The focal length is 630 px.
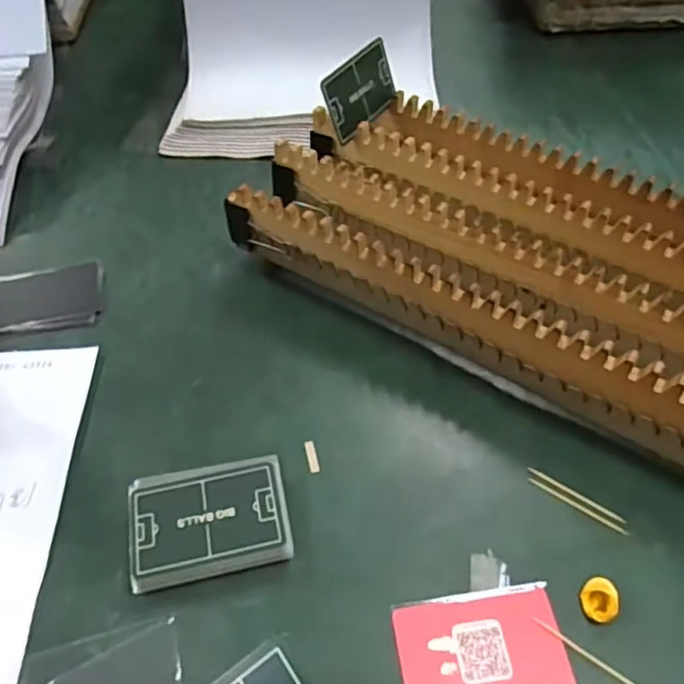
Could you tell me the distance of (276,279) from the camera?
49.8 centimetres

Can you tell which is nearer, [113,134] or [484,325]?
[484,325]

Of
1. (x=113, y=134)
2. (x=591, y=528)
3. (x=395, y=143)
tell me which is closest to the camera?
(x=591, y=528)

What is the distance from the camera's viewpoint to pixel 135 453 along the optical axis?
1.311 feet

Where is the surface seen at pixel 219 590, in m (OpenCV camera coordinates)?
(-0.068, 0.138, 0.347)

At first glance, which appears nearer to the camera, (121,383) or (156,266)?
(121,383)

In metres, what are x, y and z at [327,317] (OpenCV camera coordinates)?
(-0.011, -0.019, 0.474)

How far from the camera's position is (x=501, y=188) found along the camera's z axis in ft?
1.503

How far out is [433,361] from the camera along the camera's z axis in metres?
0.444

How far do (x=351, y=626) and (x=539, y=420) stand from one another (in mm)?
177

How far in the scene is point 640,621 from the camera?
0.335 m

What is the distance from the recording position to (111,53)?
738mm

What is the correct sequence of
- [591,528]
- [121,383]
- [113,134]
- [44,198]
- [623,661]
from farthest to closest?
1. [113,134]
2. [44,198]
3. [121,383]
4. [591,528]
5. [623,661]

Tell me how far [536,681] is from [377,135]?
0.386 meters

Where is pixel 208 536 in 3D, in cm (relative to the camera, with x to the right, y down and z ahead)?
(-7.5, 10.8, 35.0)

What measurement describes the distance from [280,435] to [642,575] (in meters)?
0.228

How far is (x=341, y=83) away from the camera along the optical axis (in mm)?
481

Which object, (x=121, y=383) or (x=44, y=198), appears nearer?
(x=121, y=383)

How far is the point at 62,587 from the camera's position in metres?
0.349

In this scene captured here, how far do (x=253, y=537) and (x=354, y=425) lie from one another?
0.100 m

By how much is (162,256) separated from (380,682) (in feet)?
1.163

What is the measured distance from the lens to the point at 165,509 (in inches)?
14.19

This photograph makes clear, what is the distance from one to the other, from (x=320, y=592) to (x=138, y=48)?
26.53 inches
